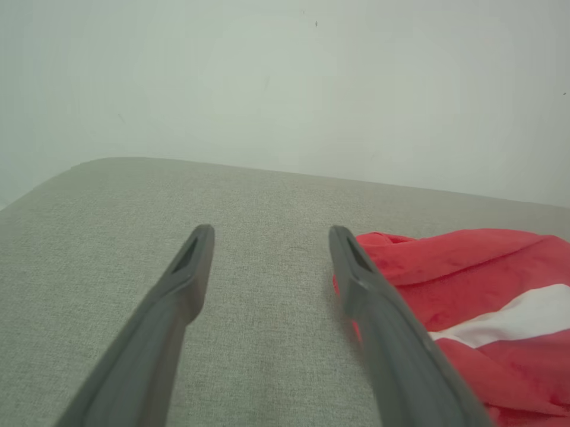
From the lens, point x=506, y=55 is about 0.625 m away.
Relative to the camera, point x=505, y=327 sits at a depth of 0.209 m.
In terms of distance to the camera, between point x=545, y=322 and point x=265, y=240 the larger belongs to point x=265, y=240.
The depth of point x=83, y=191 is 0.365 m.
The scene depth at point x=562, y=170 is 0.750 m.
Point x=417, y=166 lies at roughly 0.726 m from the camera.
Straight-line distance, point x=265, y=240 to point x=562, y=170: 0.851 m.
